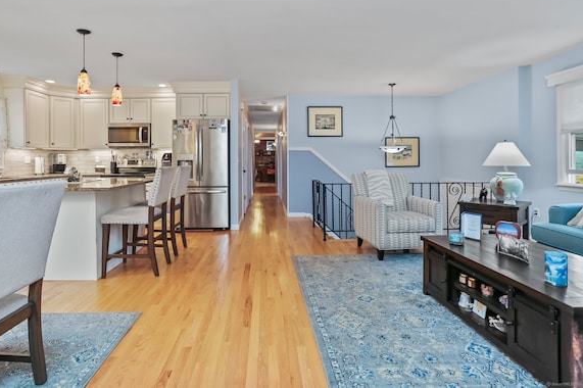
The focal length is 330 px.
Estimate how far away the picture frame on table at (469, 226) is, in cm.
268.0
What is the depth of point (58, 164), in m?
6.086
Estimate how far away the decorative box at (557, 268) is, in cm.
166.1
